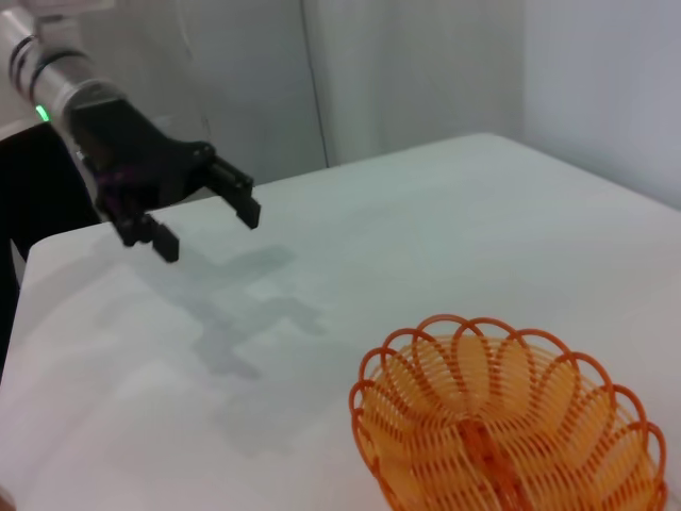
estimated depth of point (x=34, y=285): 64.5 centimeters
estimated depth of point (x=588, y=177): 73.3 centimeters
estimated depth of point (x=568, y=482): 34.2 centimeters
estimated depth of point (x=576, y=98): 77.5 centimeters
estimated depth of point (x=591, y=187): 70.8 centimeters
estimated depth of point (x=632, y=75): 68.0 centimeters
